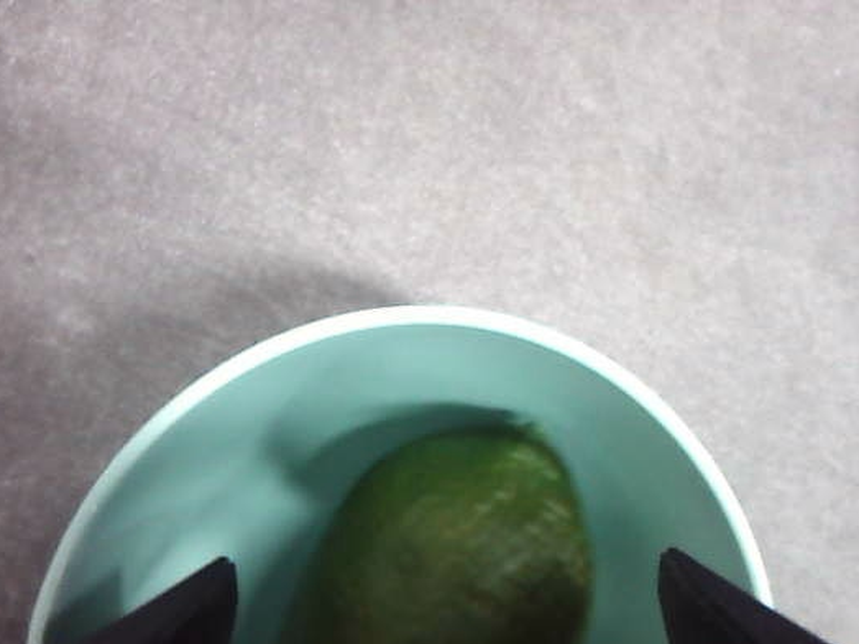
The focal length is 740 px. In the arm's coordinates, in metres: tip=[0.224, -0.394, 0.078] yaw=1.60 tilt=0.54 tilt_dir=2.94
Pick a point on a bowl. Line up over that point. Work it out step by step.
Bowl: at (240, 442)
Where the gripper would land: (455, 573)
Error right in the image ≈ -0.038 m
Error up in the image ≈ 0.024 m
Image right, in the arm's axes = (cos(yaw), sin(yaw)) = (cos(1.60), sin(1.60)) = (-0.029, 1.000)
Image up, in the arm's axes = (-sin(yaw), cos(yaw)) = (-1.000, -0.029)
Move = error right · image right + error up · image up = -0.038 · (-0.029, 1.000) + 0.024 · (-1.000, -0.029) = (-0.023, -0.039) m
New position = tip + move = (0.224, -0.394) + (-0.023, -0.039) = (0.201, -0.433) m
Distance to move = √((-0.023)² + (-0.039)²) = 0.045 m
Already lined up (within 0.02 m)? 0.045 ≥ 0.02, so no
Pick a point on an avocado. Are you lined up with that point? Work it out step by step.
Avocado: at (439, 610)
Where the gripper would land: (455, 573)
Error right in the image ≈ -0.002 m
Error up in the image ≈ -0.006 m
Image right, in the arm's axes = (cos(yaw), sin(yaw)) = (cos(1.60), sin(1.60)) = (-0.029, 1.000)
Image up, in the arm's axes = (-sin(yaw), cos(yaw)) = (-1.000, -0.029)
Move = error right · image right + error up · image up = -0.002 · (-0.029, 1.000) + (-0.006) · (-1.000, -0.029) = (0.006, -0.002) m
New position = tip + move = (0.224, -0.394) + (0.006, -0.002) = (0.230, -0.396) m
Distance to move = √(0.006² + (-0.002)²) = 0.006 m
Lined up (within 0.02 m)? 0.006 < 0.02, so yes
